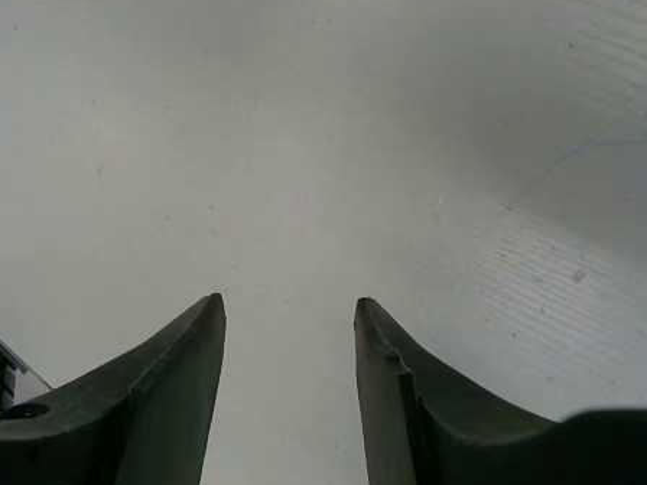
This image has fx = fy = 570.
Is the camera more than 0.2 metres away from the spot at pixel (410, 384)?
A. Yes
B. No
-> B
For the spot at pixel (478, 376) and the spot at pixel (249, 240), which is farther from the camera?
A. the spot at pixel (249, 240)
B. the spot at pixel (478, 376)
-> A
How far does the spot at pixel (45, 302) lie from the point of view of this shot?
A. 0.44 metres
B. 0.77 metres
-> A
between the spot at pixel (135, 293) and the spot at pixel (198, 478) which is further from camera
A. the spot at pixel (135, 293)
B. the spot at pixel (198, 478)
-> A
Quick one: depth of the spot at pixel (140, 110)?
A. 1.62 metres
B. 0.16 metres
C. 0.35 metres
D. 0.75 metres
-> C
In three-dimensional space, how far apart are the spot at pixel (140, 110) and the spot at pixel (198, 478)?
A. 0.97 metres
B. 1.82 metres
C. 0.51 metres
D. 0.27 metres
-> D
